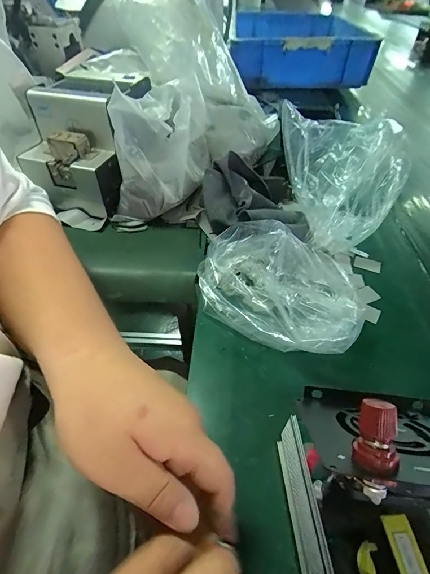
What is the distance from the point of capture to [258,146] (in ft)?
1.863

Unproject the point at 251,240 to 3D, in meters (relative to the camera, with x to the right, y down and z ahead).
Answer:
(0.045, -0.057, 0.395)

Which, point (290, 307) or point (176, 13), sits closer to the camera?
point (290, 307)

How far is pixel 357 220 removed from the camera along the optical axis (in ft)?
1.295

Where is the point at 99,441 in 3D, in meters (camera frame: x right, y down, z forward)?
(-0.063, 0.084, 0.173)

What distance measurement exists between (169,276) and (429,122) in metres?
0.866

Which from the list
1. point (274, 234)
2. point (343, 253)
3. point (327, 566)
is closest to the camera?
point (327, 566)

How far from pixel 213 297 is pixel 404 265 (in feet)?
0.869

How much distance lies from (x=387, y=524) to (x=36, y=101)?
58.0cm

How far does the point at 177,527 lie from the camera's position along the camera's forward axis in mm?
174

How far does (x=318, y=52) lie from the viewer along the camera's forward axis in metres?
0.935

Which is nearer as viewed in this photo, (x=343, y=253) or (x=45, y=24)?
(x=343, y=253)

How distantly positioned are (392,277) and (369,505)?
0.890 ft

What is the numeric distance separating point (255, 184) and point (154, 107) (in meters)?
0.174

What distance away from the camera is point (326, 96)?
927 millimetres

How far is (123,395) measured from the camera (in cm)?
18.7

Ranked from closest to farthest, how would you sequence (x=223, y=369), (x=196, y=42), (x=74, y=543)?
(x=74, y=543)
(x=223, y=369)
(x=196, y=42)

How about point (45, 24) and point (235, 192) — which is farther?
point (45, 24)

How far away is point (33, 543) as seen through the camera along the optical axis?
0.688 feet

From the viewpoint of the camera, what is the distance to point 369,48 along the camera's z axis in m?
0.884

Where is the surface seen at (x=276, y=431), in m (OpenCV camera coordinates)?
(0.052, 0.123, 0.271)

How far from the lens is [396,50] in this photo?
1.807 m

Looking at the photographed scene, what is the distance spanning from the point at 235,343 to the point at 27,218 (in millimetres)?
230
